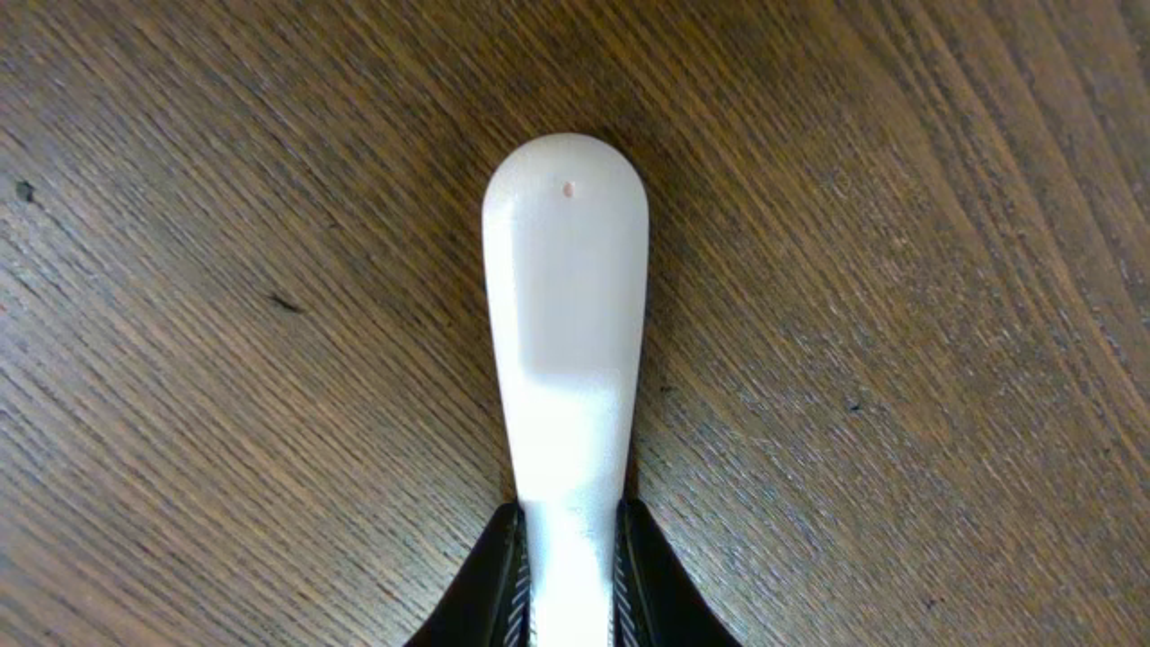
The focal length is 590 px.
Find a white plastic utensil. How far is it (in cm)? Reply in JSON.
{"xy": [565, 200], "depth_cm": 7.5}
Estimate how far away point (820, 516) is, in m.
0.098
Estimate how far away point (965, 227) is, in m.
0.084
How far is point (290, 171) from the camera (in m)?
0.078
